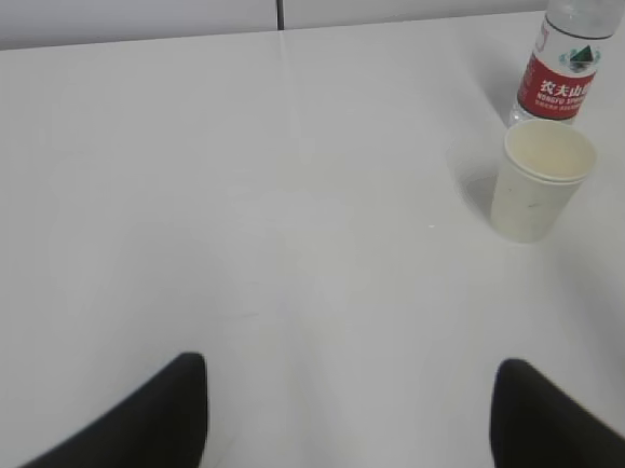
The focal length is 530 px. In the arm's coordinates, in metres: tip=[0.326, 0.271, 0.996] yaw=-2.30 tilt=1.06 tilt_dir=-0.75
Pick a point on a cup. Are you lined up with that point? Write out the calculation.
Cup: at (539, 179)
Spot straight below the gripper: below the image
Offset right in the image ≈ 0.146 m
Offset up in the image ≈ 0.239 m
Image right, in the arm's axes = (cos(yaw), sin(yaw)) = (cos(-2.30), sin(-2.30)) = (-0.666, -0.746)
Image up, in the arm's axes = (-sin(yaw), cos(yaw)) = (0.746, -0.666)
Move = offset right · image right + offset up · image up = 0.146 · (-0.666, -0.746) + 0.239 · (0.746, -0.666) = (0.081, -0.268) m
New position = tip + move = (0.326, 0.271) + (0.081, -0.268) = (0.407, 0.003) m
Length of the move = √(0.081² + (-0.268)²) = 0.280 m
Lined up (within 0.02 m)? 0.280 ≥ 0.02, so no
